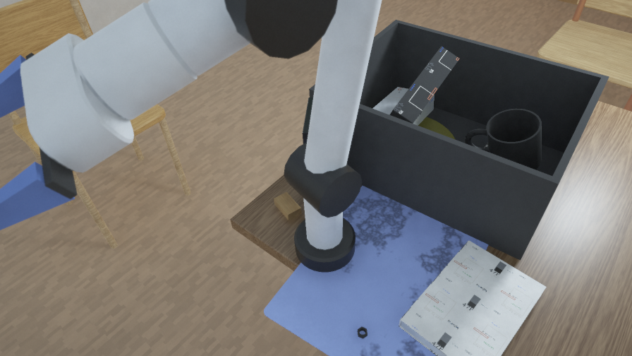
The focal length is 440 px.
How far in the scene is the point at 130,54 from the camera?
0.28 metres

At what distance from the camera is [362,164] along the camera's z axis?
778 millimetres

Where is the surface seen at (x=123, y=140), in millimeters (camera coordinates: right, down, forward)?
(-126, -25, 289)

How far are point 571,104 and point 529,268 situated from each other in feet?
1.05

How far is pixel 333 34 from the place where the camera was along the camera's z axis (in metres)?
0.46

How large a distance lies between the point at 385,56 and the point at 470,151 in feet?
1.22

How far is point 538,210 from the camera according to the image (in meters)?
0.61

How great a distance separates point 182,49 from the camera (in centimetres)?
28.3

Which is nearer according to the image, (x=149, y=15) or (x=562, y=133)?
(x=149, y=15)

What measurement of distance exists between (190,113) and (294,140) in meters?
0.65

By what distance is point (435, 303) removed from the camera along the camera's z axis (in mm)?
618

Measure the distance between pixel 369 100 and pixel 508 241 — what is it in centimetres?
41.1

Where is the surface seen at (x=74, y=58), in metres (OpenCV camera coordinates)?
(-0.154, -0.076, 0.282)

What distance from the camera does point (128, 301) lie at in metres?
1.65

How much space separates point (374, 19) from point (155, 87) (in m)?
0.26

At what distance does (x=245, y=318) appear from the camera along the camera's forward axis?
62.17 inches

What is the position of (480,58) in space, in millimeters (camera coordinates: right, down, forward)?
(313, -226, 840)

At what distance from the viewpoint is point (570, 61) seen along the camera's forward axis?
1.84m

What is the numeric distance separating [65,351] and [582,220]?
1.61 meters

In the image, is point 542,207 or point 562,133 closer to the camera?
point 542,207

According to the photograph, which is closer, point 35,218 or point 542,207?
point 542,207

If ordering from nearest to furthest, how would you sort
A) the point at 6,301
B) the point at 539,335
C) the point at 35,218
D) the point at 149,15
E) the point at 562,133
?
the point at 149,15, the point at 539,335, the point at 562,133, the point at 6,301, the point at 35,218

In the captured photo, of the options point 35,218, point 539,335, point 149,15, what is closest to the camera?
point 149,15
